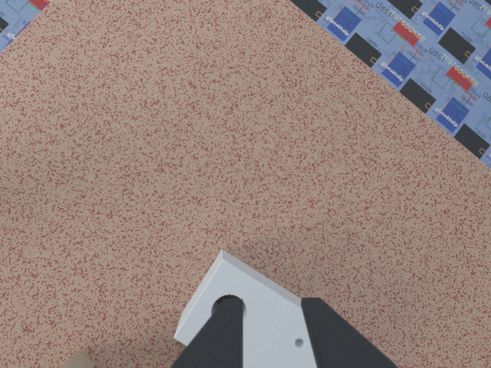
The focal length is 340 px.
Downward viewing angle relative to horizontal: 84°
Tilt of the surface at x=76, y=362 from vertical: 0°
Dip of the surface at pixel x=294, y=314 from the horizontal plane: 0°
